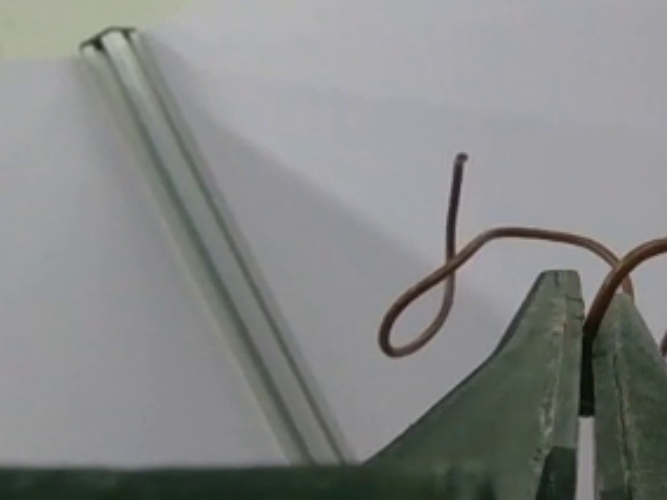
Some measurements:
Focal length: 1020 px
Seen from the camera, the point at (383, 90) lies at a depth of 69.6 centimetres.
The estimated depth of the point at (116, 71) from the camera is 73.9 centimetres.
Of the point at (62, 440) and the point at (351, 308), the more distant from the viewpoint is the point at (351, 308).
Measured from the camera, the point at (630, 34) is 61.2 centimetres away.
The estimated depth of the point at (477, 95) from the camera is 66.6 centimetres.
